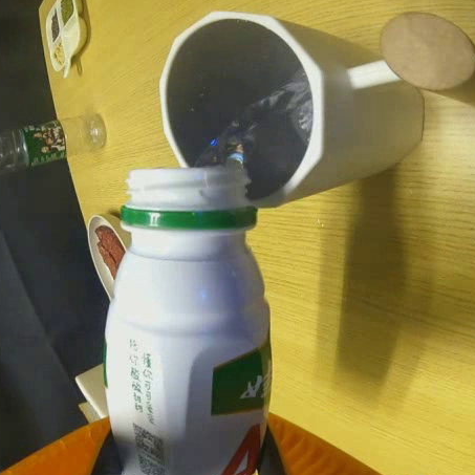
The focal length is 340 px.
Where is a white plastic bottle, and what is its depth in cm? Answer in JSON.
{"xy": [188, 354], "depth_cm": 8.5}
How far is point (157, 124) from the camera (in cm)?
32.4
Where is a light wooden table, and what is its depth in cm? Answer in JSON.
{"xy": [459, 312], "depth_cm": 14.8}
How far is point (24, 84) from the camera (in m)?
0.620
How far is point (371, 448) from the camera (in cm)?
24.3
